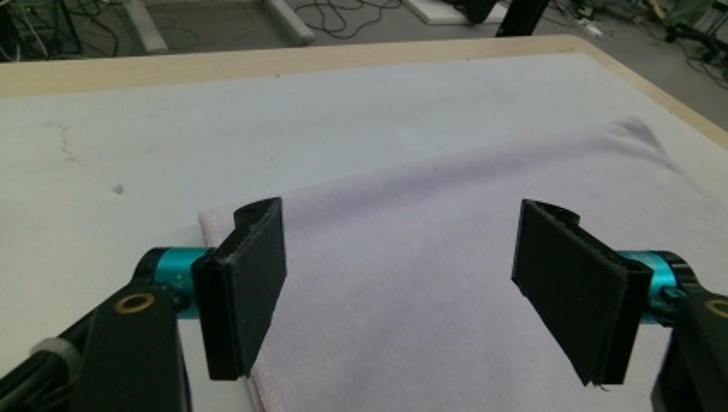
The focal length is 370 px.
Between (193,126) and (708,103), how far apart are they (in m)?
2.844

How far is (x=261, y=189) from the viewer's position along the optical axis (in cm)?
21.5

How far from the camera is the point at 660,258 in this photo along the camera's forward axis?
0.078 meters

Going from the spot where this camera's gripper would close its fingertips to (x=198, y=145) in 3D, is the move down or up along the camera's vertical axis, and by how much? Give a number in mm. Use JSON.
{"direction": "up", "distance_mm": 43}

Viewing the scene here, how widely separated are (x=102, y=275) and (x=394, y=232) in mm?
144

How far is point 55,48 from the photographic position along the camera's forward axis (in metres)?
1.191

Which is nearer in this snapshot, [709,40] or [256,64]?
[256,64]

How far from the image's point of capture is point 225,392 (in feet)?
0.474

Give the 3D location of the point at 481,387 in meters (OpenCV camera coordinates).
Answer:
(0.053, 0.082, 0.166)

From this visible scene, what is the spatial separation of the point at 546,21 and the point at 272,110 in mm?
2796

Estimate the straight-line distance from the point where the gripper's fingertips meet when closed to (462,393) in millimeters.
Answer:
97

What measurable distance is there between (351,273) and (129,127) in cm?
16.3

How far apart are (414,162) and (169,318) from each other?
21.4cm

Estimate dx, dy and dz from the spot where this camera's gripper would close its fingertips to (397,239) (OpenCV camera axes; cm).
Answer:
(0.9, 1.3, 9.8)

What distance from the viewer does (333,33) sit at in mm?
1731

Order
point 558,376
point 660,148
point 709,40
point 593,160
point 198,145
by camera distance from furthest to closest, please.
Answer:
point 709,40
point 660,148
point 593,160
point 198,145
point 558,376

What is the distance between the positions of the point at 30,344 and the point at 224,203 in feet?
0.318

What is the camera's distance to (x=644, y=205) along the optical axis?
0.921ft

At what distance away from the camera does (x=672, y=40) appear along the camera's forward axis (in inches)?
109.38

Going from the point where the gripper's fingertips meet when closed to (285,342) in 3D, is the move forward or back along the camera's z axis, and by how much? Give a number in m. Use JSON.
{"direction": "forward", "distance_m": 0.049}

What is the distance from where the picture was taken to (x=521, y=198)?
0.255 m

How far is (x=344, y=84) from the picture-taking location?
0.303 meters

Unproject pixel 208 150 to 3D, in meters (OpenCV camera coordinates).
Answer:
(-0.094, -0.033, 0.227)

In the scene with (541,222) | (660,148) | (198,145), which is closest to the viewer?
(541,222)

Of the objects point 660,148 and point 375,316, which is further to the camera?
point 660,148

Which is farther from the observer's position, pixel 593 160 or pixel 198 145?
pixel 593 160

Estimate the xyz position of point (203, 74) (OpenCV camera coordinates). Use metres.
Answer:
(-0.126, -0.103, 0.293)
